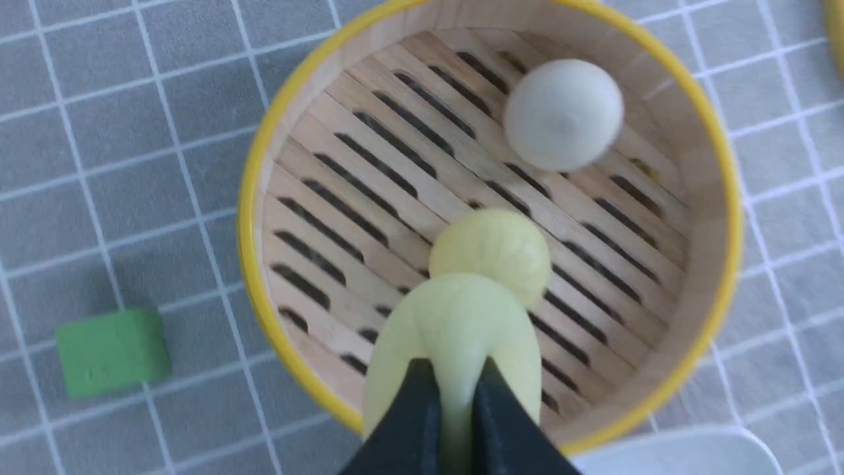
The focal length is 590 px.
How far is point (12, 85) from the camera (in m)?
0.29
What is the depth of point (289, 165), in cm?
26.5
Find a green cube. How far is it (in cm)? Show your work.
Position in the image: (113, 351)
Edge pixels: (104, 314), (121, 387)
Size in pixels = sqrt((121 - 104)**2 + (387 - 314)**2) = 75 px
Physical size ~ 3.2 cm
Depth = focal length * physical size / size in pixels = 590 * 3.2 / 75 = 25.2 cm
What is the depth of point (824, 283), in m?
0.33
